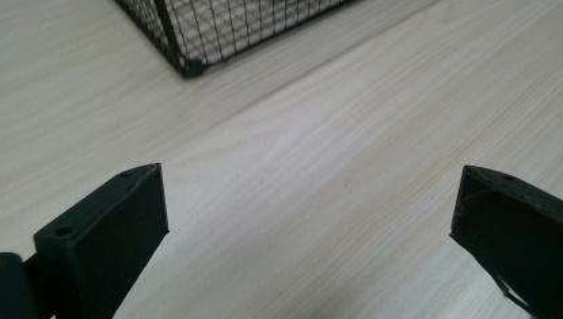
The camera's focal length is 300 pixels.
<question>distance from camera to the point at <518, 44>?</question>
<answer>I'd estimate 11.1 inches.</answer>
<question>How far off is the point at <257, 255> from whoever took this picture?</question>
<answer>Its depth is about 7.1 inches.</answer>
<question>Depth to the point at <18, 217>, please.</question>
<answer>Somewhere near 7.7 inches.</answer>
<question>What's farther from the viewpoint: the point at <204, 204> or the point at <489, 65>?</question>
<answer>The point at <489, 65>, it's more distant.</answer>
